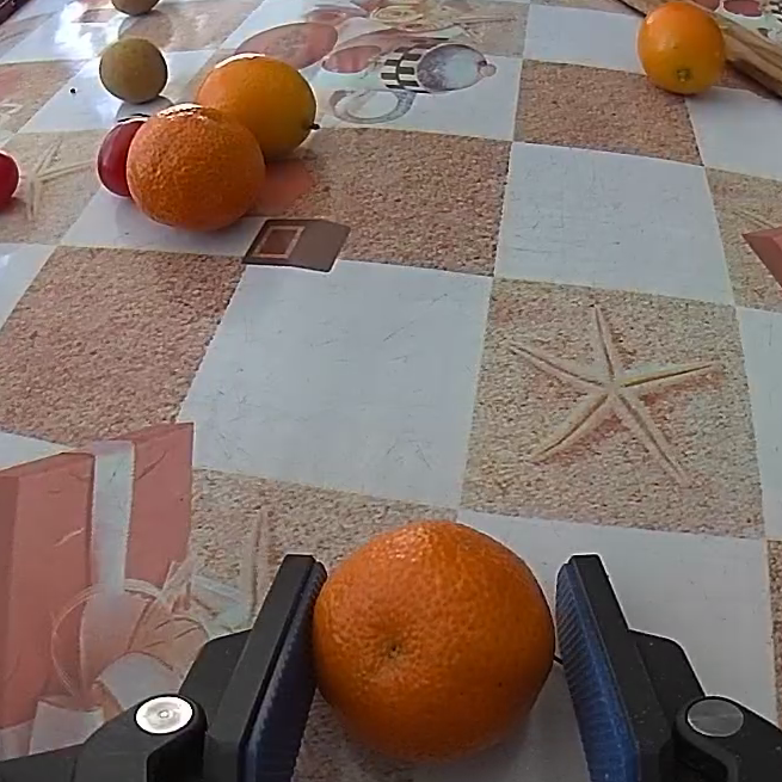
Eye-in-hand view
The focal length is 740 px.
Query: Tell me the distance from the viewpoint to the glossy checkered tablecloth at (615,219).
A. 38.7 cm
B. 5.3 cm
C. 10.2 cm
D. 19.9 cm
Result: D.
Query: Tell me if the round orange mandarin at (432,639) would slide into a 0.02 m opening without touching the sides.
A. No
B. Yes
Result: A.
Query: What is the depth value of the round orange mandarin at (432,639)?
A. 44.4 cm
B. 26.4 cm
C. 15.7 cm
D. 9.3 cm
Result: D.
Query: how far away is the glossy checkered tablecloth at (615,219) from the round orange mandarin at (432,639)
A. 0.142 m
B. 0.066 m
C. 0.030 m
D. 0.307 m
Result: A.
